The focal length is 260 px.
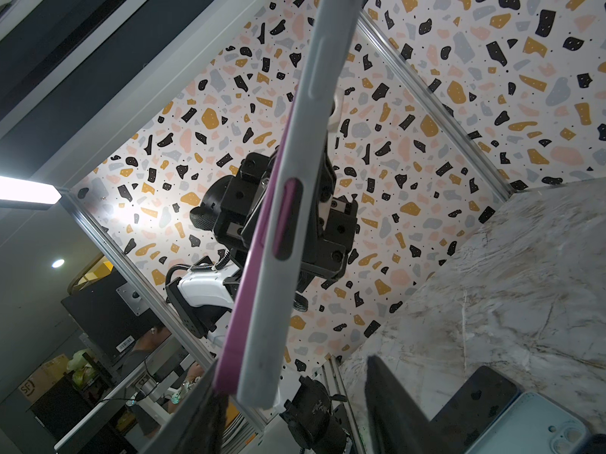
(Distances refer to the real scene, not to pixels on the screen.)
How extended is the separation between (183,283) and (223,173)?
1.546 ft

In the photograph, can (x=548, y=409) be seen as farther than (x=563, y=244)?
No

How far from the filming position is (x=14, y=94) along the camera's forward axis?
1.511 m

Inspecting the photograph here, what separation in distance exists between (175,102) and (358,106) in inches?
23.66

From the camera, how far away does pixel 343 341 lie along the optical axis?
2.667ft

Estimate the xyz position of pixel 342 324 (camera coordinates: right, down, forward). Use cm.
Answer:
(12.2, 28.9, 81.5)

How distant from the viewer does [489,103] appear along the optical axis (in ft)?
2.215

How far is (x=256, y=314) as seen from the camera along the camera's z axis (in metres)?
0.067

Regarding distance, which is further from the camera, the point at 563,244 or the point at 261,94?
the point at 261,94

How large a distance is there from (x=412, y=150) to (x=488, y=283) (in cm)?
44.0

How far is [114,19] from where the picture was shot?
5.133ft

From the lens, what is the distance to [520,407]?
1.120 feet

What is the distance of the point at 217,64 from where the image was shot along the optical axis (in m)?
0.834

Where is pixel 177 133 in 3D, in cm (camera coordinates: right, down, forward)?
(-41.3, -28.6, 82.4)

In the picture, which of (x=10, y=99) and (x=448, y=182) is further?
(x=10, y=99)

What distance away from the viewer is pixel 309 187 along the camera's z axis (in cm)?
7.2

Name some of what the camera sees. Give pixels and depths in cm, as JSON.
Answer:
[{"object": "pale grey phone case", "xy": [285, 255], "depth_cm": 6.9}]

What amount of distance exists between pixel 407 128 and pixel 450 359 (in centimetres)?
63.3
